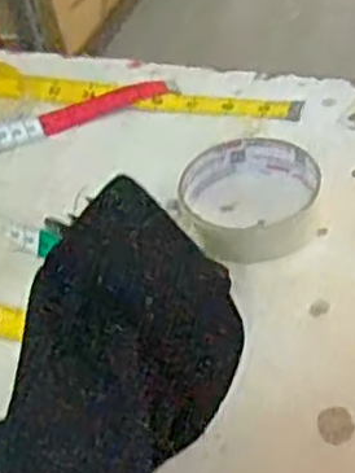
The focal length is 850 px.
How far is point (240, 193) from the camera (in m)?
0.48
